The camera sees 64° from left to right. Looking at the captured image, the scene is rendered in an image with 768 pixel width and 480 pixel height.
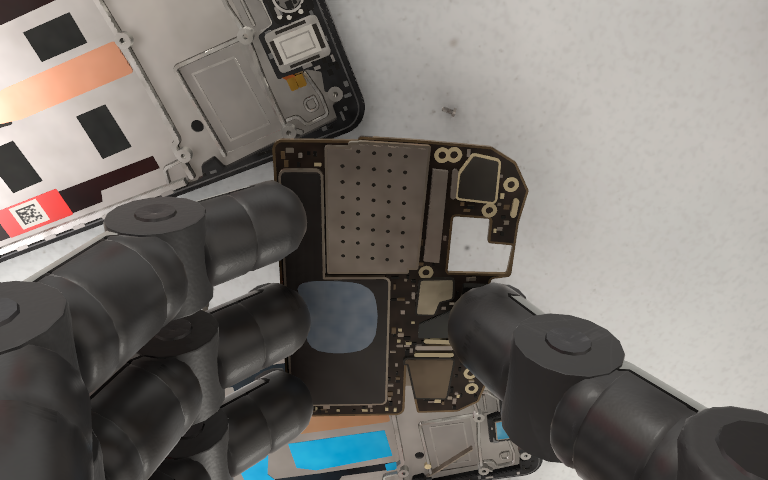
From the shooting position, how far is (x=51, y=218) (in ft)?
0.583

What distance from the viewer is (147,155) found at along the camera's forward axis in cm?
17.0

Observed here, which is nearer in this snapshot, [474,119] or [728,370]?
[474,119]

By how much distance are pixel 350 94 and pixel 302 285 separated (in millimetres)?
54

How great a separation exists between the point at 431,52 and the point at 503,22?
0.020 meters

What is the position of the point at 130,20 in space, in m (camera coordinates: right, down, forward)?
(-0.063, -0.054, 0.153)

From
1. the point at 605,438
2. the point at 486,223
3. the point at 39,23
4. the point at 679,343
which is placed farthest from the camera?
the point at 679,343

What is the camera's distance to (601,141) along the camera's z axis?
0.571 feet

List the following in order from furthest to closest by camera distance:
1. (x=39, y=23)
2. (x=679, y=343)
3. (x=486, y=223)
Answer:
(x=679, y=343)
(x=486, y=223)
(x=39, y=23)

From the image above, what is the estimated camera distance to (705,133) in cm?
17.4

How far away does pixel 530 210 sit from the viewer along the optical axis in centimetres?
18.4

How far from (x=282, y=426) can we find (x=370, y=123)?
8.3 centimetres

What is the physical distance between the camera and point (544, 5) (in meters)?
0.157

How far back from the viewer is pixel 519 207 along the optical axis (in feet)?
0.435

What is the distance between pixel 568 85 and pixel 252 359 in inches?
4.32

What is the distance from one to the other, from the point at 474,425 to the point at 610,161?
0.104 m

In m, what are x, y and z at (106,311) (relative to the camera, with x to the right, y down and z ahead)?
(-0.037, 0.010, 0.083)

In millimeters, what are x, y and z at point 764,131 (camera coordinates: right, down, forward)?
(107, -31, 174)

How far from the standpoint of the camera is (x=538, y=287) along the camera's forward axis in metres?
0.196

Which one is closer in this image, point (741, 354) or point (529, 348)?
point (529, 348)

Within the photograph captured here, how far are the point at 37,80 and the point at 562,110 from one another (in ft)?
0.455

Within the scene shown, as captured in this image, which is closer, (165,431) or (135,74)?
(165,431)

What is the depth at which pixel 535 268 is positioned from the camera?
193 mm
